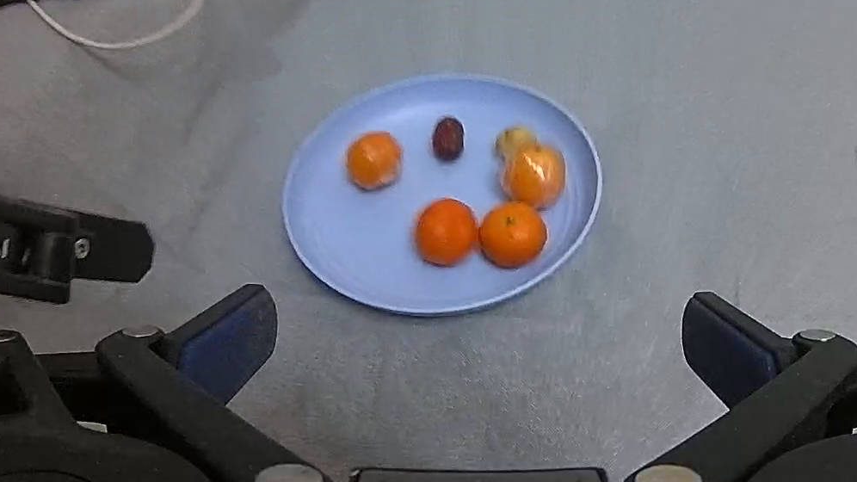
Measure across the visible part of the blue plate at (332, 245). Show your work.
True size: about 20.2 cm
Edges: (282, 195), (602, 195)
Size in the image = 602 - 282 = 320 px
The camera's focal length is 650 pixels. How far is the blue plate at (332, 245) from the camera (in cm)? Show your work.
Distance = focal length * true size / size in the image = 650 * 20.2 / 320 = 41.0 cm
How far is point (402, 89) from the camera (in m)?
0.466
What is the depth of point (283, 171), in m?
0.438
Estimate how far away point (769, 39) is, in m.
0.512
